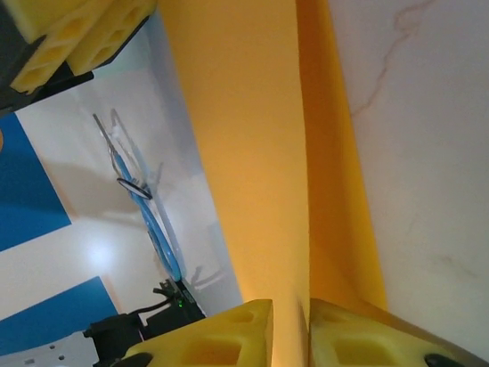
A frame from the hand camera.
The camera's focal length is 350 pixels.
Sighting down the gripper, is the paper near (249, 137) within 24 millimeters of that line? True or false?
=> false
How far ahead, along the approach direction, is the paper near (249, 137) from the gripper fingers?
=> 34 millimeters
